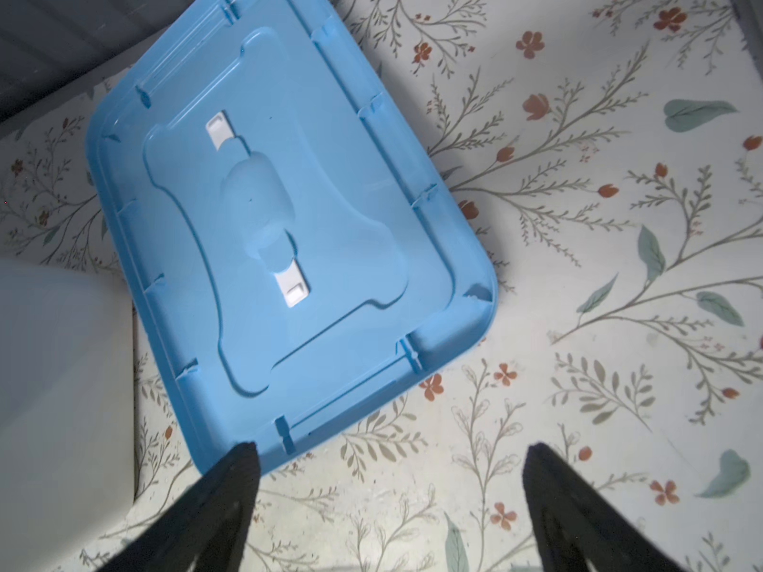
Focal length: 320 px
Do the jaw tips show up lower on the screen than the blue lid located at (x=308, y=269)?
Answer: Yes.
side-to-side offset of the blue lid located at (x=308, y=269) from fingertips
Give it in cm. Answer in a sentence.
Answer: The left/right gap between the gripper fingers and the blue lid located at (x=308, y=269) measures 5.7 cm to the left.
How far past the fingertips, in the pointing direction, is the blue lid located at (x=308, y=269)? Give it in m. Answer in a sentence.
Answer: Measured along the approach axis, the fingertips are short of the blue lid located at (x=308, y=269) by 0.147 m.
